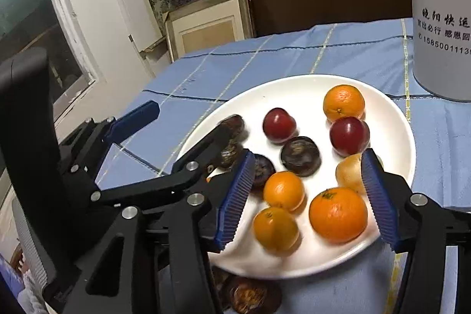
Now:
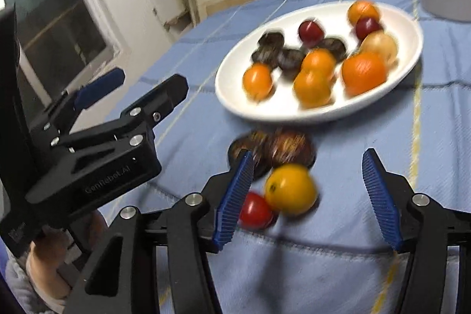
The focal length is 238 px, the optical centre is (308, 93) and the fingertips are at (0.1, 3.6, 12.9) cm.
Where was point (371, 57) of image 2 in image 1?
[349, 196]
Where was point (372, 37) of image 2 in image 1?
[351, 162]
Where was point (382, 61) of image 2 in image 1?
[361, 199]
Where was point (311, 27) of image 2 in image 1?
[279, 121]
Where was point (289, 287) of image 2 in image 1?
out of view
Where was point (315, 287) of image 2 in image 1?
out of view
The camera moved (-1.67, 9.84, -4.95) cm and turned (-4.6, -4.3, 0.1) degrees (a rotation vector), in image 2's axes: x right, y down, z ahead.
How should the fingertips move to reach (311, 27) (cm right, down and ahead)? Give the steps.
Match in image 1: (279, 121)
Lens distortion: small
Without the rotation = (279, 121) rotated by (4.6, 4.3, -0.1) degrees = (297, 102)
Parallax in y = 102 - 27 = 75 px
Pixels from centre = 102 - 93 = 9 px
Depth = (focal length * move down - pixels from centre * move ahead) / parallax = (238 * 9.84 - 9 * (-4.95)) / 75 = (2341.92 - (-44.55)) / 75 = 2386.47 / 75 = 31.8 cm
Right of the camera ≈ 0.4 cm
Down from the camera ≈ -9.1 cm
Offset = (right, down, depth) - fingertips = (0.4, -9.1, 31.8) - (0.1, 3.6, 12.9) = (0.3, -12.7, 18.9) cm
If I closed now, would that point be between the fingertips? no
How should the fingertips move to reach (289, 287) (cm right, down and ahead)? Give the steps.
Match in image 1: out of view, so can't triangulate
Estimated depth ≈ 11.8 cm
Right of the camera ≈ -1.3 cm
Down from the camera ≈ 12.8 cm
Offset = (right, down, depth) - fingertips = (-1.3, 12.8, 11.8) - (0.1, 3.6, 12.9) = (-1.4, 9.2, -1.1) cm
If I closed now, would that point be between the fingertips? no
